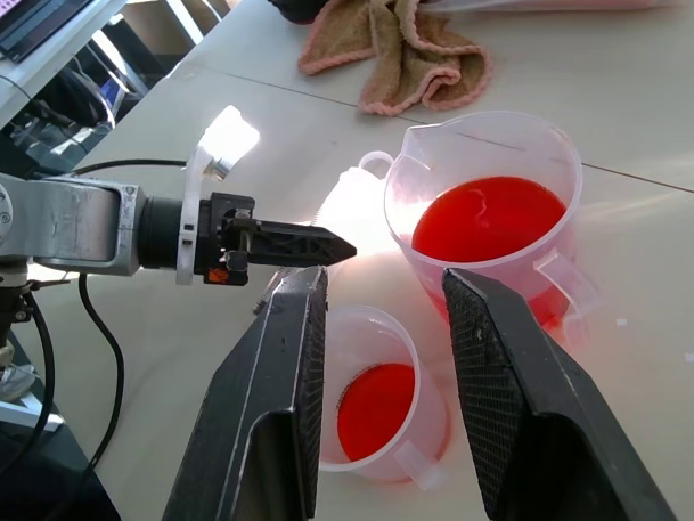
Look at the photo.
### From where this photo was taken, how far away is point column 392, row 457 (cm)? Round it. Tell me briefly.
In this image, the depth of point column 392, row 457 is roughly 19cm.

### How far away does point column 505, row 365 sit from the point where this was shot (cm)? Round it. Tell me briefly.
The distance between the lens and point column 505, row 365 is 6cm.

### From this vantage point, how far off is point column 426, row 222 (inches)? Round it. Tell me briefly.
In camera coordinates, point column 426, row 222 has a depth of 10in.

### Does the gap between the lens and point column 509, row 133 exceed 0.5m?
nope

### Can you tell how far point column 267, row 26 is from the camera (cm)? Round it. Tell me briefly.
Seen from the camera, point column 267, row 26 lies at a depth of 61cm.

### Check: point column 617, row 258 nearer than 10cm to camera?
nope

